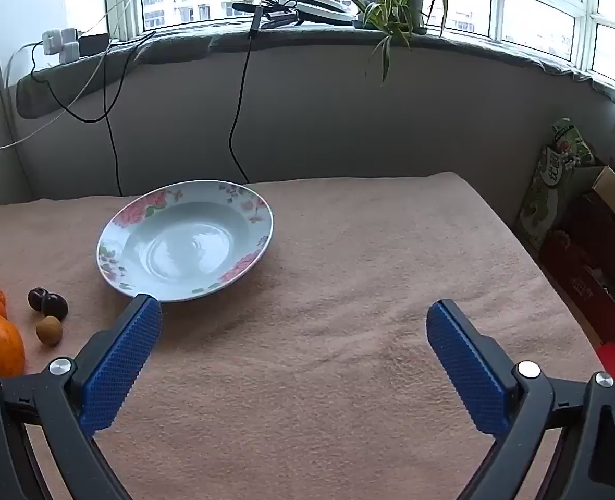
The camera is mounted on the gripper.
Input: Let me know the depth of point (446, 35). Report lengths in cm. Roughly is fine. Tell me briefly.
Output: Relative to the camera, point (446, 35) sits at a depth of 45 cm.
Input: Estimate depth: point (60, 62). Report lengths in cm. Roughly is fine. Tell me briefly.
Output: The camera is separated from point (60, 62) by 39 cm.
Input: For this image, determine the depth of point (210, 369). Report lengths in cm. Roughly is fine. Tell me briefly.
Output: Relative to the camera, point (210, 369) sits at a depth of 22 cm.
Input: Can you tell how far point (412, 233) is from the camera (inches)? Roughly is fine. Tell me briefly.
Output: The depth of point (412, 233) is 13 in.
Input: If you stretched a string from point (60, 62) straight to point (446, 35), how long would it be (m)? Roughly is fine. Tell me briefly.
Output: As the crow flies, point (60, 62) to point (446, 35) is 0.74 m.
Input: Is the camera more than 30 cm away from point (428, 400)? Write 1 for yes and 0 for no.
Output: 0
